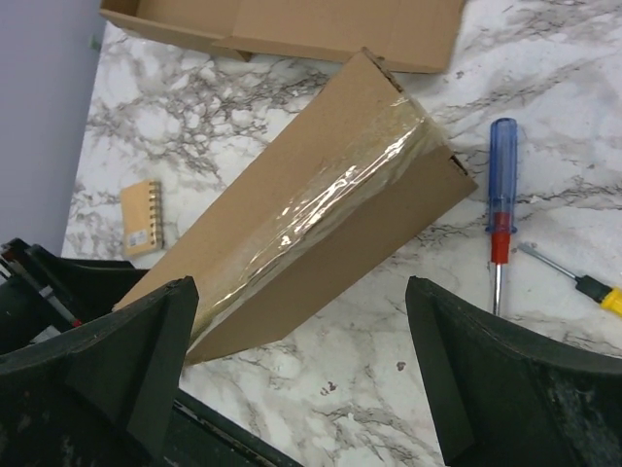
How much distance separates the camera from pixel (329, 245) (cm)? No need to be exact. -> ~24 centimetres.
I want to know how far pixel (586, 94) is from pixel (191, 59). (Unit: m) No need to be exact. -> ~0.49 metres.
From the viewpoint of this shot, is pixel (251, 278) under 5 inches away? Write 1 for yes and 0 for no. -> 0
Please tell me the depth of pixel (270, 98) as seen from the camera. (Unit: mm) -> ~466 millimetres.
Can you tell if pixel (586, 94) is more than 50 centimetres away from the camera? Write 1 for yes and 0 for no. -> 0
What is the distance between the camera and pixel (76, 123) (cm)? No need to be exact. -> ~73 centimetres.
